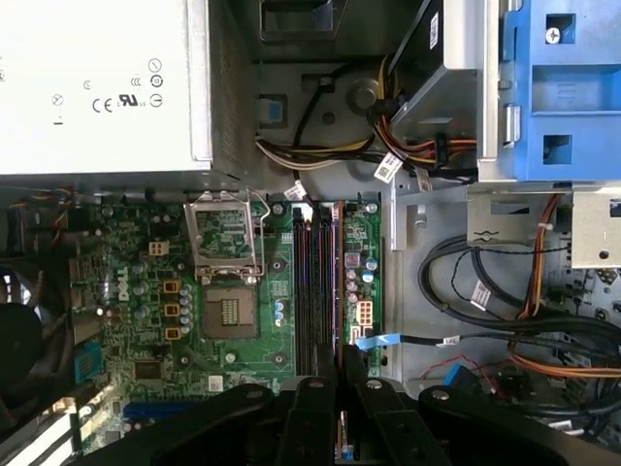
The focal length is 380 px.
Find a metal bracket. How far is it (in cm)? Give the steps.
Position in the image: (248, 267)
Endpoints: (189, 237), (263, 237)
Size in the image = 263 - 189 = 74 px
Actual size ≈ 5.4 cm
Distance from the camera = focal length × actual size / size in the image = 380 × 5.4 / 74 = 27.7 cm
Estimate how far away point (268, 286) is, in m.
0.299
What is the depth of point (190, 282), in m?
0.298
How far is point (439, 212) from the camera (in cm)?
30.7
